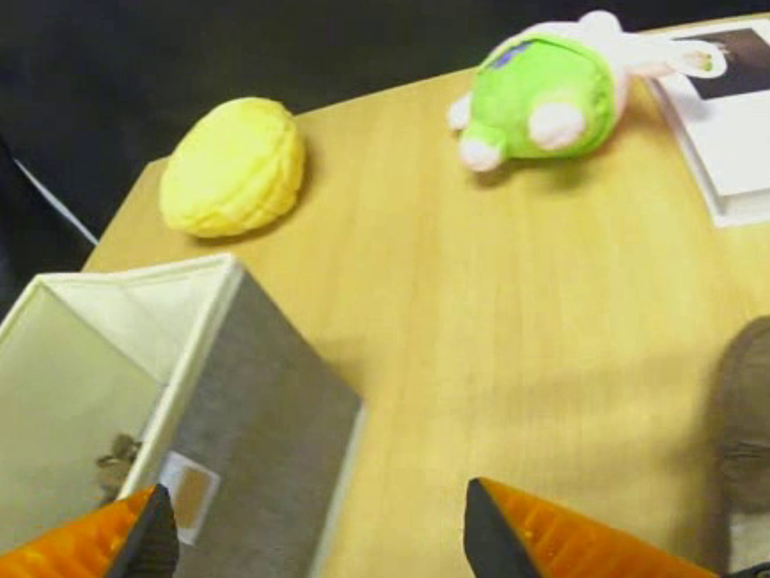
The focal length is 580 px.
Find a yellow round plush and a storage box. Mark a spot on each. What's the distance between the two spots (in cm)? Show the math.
Yellow round plush: at (238, 156), depth ≈ 54.2 cm
Storage box: at (160, 357), depth ≈ 39.2 cm
Difference across the image ≈ 19.2 cm
Depth difference = 54.2 − 39.2 = 15.0 cm
Straight-line distance = √(difference across the image² + depth difference²) = √(19.2² + 15.0²) = 24.4 cm
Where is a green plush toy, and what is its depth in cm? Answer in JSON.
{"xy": [538, 112], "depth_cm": 37.8}
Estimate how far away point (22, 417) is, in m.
0.338
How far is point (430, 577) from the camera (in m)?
0.274
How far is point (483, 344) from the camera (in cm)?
37.8
